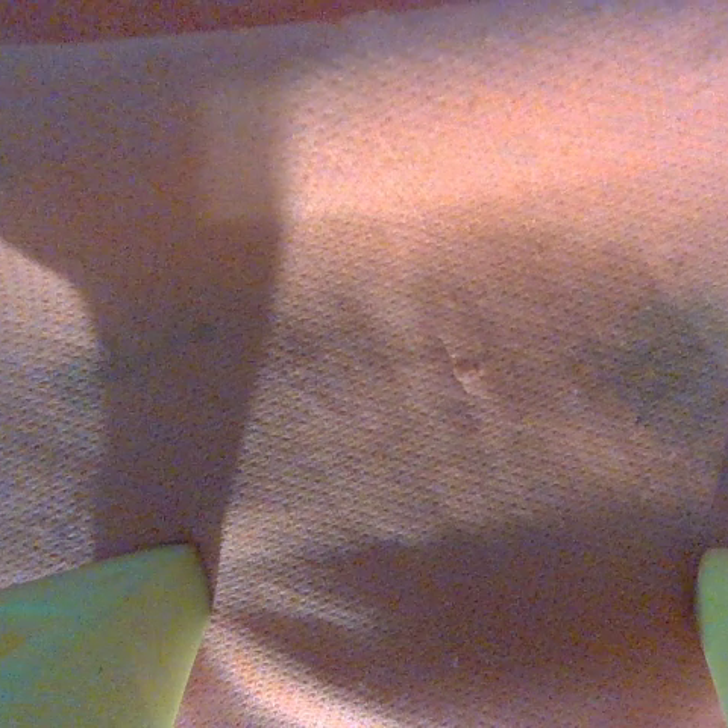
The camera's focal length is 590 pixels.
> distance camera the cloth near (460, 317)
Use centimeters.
9.0 centimetres
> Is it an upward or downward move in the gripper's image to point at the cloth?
up
